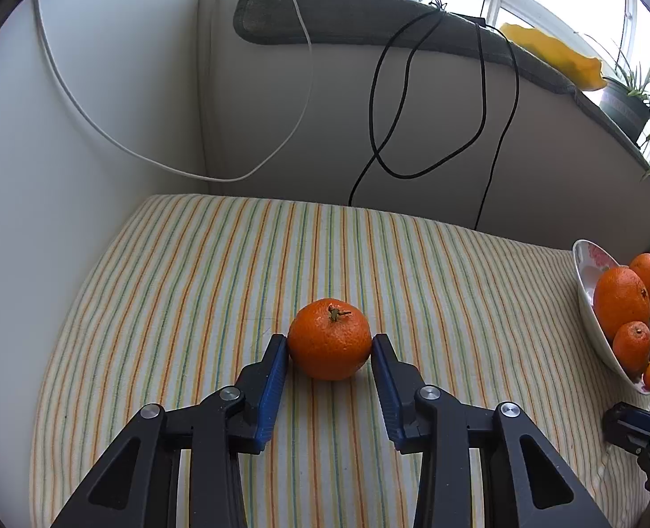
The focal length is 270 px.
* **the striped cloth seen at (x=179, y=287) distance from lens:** 14.1 centimetres.
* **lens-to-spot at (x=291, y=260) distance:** 16.5 centimetres.
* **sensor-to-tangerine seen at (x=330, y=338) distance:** 10.4 centimetres.
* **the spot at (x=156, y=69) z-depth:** 16.4 centimetres.
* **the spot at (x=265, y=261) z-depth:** 16.2 centimetres.
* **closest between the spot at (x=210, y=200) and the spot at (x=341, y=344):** The spot at (x=341, y=344).
